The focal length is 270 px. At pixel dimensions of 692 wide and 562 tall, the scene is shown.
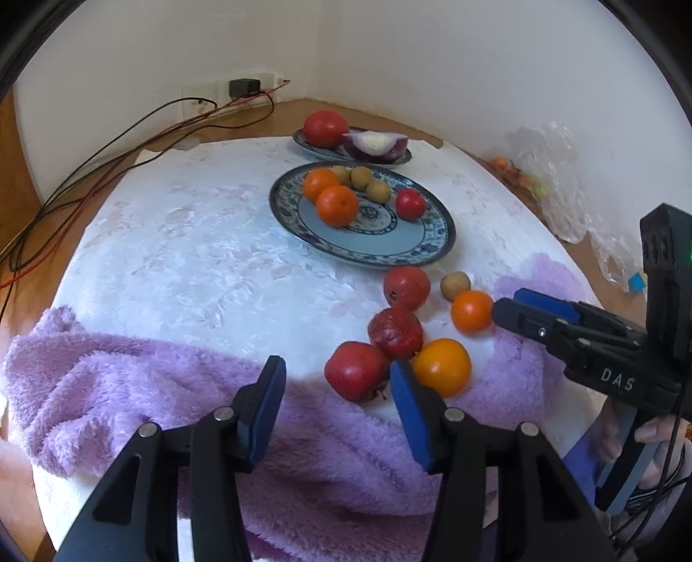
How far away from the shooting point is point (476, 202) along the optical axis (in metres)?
0.317

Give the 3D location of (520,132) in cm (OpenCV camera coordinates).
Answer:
(43.6, -38.6, 41.5)

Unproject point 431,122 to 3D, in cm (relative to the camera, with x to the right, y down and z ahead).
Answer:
(24.8, -44.3, 53.5)

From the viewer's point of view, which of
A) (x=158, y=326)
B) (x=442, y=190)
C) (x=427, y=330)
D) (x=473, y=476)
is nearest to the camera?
(x=473, y=476)

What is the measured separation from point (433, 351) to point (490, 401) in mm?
46

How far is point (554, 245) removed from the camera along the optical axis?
0.896 ft

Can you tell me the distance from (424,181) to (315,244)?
0.228 m

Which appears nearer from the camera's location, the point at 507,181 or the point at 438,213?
the point at 438,213

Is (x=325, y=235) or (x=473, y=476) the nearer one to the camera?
(x=473, y=476)

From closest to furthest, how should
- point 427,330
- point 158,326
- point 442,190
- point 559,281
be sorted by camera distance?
1. point 158,326
2. point 427,330
3. point 559,281
4. point 442,190

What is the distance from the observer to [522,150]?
39.8cm

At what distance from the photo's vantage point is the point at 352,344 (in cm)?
12.8

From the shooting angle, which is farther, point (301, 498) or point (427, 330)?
point (427, 330)

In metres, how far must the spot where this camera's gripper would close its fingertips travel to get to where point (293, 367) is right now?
0.027

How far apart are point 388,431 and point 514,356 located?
0.102 meters

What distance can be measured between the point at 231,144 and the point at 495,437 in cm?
45.0

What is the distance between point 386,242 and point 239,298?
0.417 feet

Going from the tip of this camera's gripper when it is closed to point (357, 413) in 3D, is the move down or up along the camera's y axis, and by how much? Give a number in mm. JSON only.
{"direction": "down", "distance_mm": 19}

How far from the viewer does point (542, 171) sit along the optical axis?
370 millimetres

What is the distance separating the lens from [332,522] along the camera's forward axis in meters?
0.081

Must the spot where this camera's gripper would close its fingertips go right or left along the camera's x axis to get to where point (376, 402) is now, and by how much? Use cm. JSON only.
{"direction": "right", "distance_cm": 2.3}

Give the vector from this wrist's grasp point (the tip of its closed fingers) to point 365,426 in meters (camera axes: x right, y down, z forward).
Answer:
(0.014, 0.023, -0.022)

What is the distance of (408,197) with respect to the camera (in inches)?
9.05

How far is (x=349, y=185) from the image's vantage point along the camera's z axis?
10.35 inches

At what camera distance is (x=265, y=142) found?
13.89 inches

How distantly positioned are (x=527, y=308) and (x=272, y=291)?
0.540 feet

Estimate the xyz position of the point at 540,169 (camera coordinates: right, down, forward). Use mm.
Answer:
(421, -260, 370)
